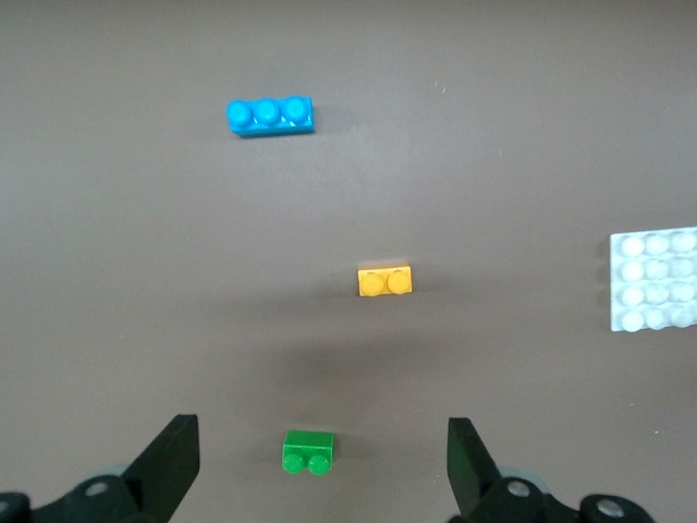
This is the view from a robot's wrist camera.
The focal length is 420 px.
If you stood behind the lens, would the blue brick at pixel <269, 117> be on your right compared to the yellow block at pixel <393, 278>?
No.
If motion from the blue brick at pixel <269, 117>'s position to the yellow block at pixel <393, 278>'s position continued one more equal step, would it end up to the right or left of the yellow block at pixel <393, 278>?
Right.
